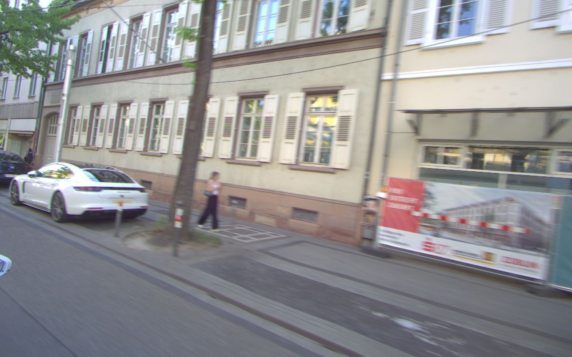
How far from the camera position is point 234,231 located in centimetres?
829

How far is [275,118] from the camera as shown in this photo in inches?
408

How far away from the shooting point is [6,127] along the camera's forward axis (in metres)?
24.7

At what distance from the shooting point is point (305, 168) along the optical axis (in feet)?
31.5

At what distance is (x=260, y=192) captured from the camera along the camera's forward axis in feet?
34.3

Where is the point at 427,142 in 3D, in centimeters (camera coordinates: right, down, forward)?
(379, -113, 795)

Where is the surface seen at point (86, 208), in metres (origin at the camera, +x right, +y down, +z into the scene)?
(-4.60, 0.47, 6.73)

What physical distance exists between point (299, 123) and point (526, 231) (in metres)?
6.60

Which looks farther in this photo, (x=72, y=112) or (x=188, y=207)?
(x=72, y=112)

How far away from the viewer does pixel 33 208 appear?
8530 mm

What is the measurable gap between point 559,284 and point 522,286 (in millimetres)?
656

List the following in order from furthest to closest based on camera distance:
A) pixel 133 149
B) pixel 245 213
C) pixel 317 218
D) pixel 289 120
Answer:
pixel 133 149 → pixel 245 213 → pixel 289 120 → pixel 317 218

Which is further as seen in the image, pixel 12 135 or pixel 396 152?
pixel 12 135

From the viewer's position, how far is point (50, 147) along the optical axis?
20.7 m

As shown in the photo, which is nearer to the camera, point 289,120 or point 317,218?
point 317,218

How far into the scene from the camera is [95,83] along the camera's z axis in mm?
17404

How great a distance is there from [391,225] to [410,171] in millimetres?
1552

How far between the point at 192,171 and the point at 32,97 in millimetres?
23877

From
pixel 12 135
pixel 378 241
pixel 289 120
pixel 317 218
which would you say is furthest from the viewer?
pixel 12 135

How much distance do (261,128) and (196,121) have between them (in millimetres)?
4371

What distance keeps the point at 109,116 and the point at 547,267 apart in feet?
62.8

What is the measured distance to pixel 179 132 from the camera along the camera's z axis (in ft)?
42.7

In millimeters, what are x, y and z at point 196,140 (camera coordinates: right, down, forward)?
(-1999, -966, 6449)
